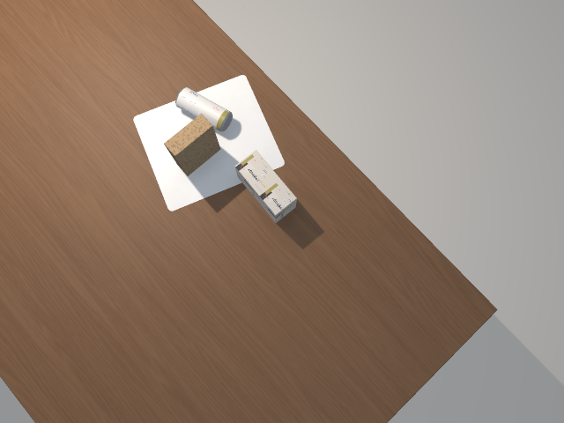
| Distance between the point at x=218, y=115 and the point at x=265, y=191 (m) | 0.229 meters |
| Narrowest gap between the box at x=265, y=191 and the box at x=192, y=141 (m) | 0.081 meters |
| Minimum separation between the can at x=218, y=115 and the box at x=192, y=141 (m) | 0.021 meters |
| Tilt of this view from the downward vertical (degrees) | 12° |
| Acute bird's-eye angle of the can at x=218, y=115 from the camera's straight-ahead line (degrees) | 62° |
